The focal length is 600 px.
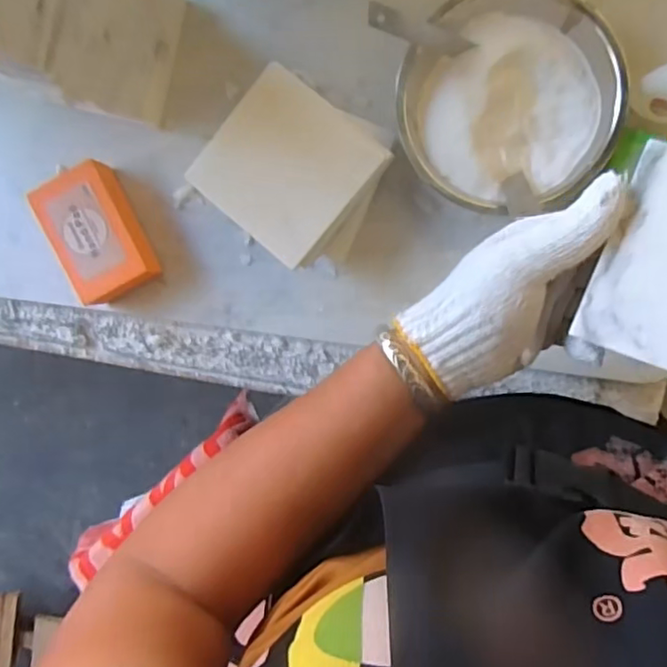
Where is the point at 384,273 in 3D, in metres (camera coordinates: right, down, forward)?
(0.042, -0.046, 0.465)

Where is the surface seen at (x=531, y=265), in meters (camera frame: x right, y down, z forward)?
(0.097, -0.033, 0.285)

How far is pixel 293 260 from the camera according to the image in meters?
0.414

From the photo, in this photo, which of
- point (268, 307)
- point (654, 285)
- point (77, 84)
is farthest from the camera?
point (268, 307)

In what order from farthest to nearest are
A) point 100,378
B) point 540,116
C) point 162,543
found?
point 100,378 > point 540,116 > point 162,543

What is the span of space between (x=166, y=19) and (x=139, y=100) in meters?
0.059

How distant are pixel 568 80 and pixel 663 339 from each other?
0.218m

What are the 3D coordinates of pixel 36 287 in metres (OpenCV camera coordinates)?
(-0.240, -0.036, 0.505)

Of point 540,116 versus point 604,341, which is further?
point 540,116

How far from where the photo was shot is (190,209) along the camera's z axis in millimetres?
475

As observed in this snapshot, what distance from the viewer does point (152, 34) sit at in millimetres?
424

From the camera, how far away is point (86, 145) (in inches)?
19.00

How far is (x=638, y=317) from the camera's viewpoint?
28.2 centimetres

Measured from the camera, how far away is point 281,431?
12.75 inches

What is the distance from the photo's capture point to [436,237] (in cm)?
44.9

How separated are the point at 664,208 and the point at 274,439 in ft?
0.746

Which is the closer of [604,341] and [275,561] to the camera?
[604,341]

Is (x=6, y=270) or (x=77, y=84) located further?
(x=6, y=270)

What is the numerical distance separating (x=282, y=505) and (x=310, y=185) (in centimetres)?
21.4

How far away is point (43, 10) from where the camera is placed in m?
0.323

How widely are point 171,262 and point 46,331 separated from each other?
127mm

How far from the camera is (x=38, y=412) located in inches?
56.45

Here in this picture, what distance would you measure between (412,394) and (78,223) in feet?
0.957
